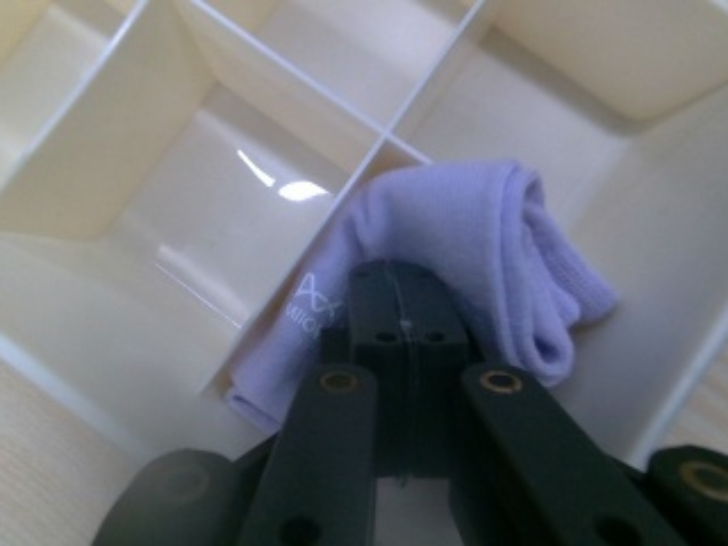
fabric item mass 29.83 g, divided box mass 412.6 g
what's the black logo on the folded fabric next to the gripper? The logo on the fabric is white, not black.
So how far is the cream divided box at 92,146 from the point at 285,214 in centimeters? Roughly 5.3 cm.
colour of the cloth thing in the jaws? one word Purple
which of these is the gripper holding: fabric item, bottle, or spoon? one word Fabric
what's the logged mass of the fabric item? The fabric item's logged mass is 29.83 g.
